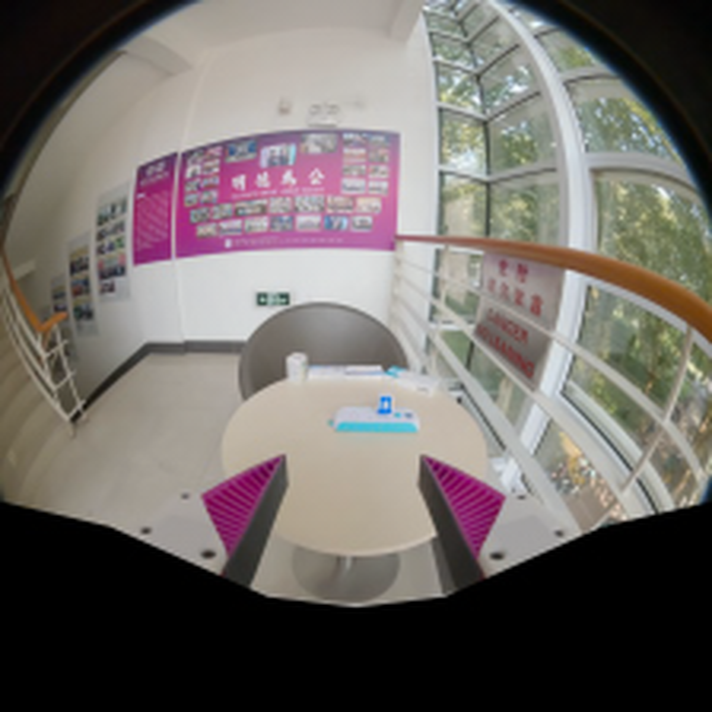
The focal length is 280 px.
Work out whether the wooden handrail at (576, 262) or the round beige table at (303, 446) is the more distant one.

round beige table

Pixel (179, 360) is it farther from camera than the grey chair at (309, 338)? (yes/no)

Yes

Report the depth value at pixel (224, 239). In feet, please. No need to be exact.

7

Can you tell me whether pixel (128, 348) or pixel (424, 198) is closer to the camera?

pixel (424, 198)

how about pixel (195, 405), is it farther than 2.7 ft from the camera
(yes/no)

Yes

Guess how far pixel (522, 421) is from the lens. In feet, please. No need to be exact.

5

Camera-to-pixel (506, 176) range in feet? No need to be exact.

6

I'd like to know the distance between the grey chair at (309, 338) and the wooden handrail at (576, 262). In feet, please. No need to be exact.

4

